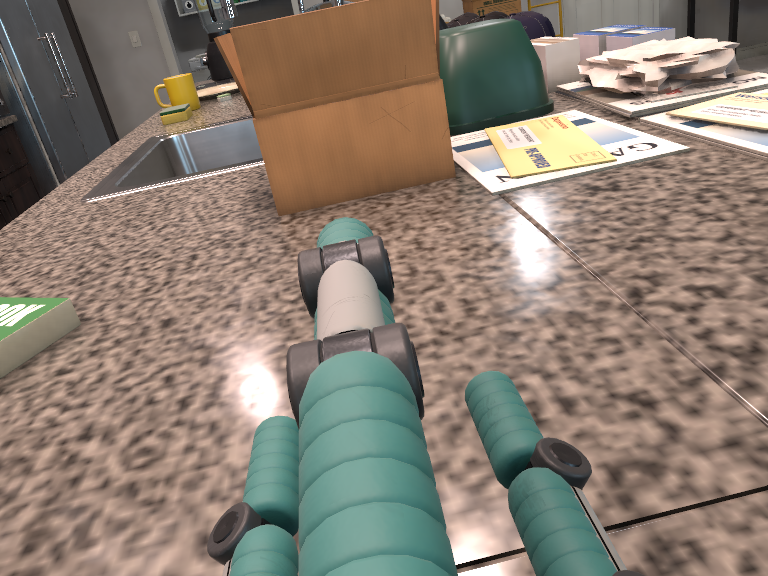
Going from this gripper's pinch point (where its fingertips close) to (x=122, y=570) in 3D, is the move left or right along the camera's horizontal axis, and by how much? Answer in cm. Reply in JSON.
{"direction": "left", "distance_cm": 10.8}

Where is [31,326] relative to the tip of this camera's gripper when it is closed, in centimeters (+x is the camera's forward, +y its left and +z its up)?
(29.1, 26.2, -0.2)

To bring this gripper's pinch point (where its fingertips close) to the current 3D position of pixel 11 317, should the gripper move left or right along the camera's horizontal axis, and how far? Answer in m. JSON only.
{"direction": "left", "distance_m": 0.286}

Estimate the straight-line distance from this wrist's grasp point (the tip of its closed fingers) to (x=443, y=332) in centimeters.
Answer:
21.7

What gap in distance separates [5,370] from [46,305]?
6.3cm

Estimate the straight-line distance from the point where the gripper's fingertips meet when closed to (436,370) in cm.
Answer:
18.1

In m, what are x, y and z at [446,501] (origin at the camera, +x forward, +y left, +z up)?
(0.262, -0.026, -0.090)

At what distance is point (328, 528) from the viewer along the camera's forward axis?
0.060 meters

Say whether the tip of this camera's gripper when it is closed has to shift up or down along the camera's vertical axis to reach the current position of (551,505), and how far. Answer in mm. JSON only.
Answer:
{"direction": "down", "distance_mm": 22}

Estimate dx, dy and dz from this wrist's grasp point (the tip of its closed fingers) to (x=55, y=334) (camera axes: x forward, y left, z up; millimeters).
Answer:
(310, 254, -9)

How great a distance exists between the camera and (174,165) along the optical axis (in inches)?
54.06

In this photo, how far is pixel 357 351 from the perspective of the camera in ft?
0.275

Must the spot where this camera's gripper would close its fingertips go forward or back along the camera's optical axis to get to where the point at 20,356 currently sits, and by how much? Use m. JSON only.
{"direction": "forward", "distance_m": 0.283}

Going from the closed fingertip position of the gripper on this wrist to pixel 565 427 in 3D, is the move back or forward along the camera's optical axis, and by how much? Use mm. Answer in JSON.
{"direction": "forward", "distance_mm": 115}

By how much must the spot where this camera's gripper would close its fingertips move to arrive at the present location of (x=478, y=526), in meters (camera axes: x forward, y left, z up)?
(0.073, -0.040, -0.068)

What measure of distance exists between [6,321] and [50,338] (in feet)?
0.111

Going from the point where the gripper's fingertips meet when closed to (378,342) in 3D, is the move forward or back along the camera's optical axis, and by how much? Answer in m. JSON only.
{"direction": "back", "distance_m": 0.087}

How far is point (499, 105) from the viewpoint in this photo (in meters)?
0.867

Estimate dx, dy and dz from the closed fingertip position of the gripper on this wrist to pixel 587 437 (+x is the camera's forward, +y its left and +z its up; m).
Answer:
(0.106, -0.094, -0.040)
